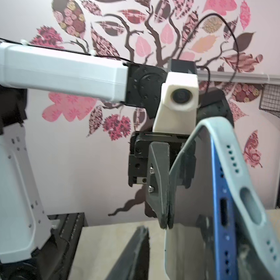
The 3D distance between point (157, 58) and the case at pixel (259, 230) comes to 659 mm.
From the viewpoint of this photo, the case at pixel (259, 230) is 74 mm away.
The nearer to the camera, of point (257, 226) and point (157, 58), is point (257, 226).
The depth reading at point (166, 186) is 205 mm.
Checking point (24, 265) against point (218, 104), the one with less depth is point (218, 104).
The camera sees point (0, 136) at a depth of 368 mm.
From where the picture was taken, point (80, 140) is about 738 mm away.
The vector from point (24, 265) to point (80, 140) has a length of 376 mm.
